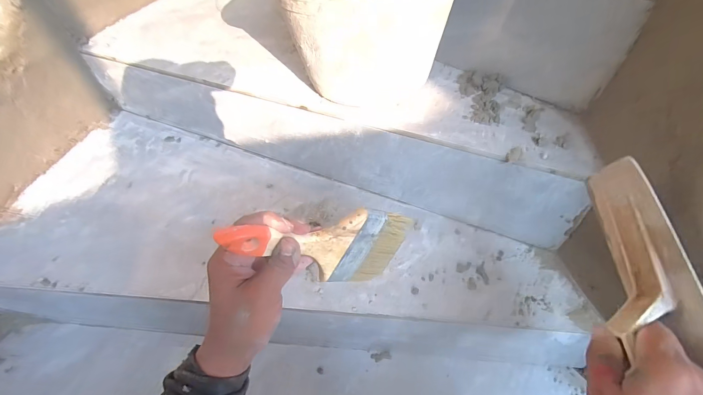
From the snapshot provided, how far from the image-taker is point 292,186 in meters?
0.605

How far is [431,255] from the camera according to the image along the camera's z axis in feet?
1.615

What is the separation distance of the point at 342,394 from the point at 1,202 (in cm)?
73.0

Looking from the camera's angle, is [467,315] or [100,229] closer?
[467,315]

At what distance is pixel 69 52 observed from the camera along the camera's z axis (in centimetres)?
69.8

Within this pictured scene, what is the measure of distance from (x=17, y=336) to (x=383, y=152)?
30.07 inches

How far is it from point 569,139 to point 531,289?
21.2 centimetres

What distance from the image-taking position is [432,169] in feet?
1.594

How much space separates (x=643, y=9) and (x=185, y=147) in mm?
762

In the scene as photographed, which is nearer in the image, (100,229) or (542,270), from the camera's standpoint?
(542,270)

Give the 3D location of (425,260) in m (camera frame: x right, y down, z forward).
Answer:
(0.112, 0.096, 0.488)

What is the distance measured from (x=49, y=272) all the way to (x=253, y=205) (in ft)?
1.103

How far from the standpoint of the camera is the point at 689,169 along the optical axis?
0.296m

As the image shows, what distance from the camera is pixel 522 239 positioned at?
498 millimetres

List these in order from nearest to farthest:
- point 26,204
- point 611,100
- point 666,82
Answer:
point 666,82, point 611,100, point 26,204

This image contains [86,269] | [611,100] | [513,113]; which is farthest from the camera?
[86,269]

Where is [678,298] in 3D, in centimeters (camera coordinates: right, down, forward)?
(25.9, 8.0, 25.4)

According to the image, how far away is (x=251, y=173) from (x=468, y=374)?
1.706 feet

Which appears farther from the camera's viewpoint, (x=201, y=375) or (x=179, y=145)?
(x=179, y=145)

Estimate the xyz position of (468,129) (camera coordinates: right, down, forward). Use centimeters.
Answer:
(16.5, -9.6, 45.0)

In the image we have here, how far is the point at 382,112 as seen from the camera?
46.3cm

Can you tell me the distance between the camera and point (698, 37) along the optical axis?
294mm

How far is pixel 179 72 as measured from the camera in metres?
0.607
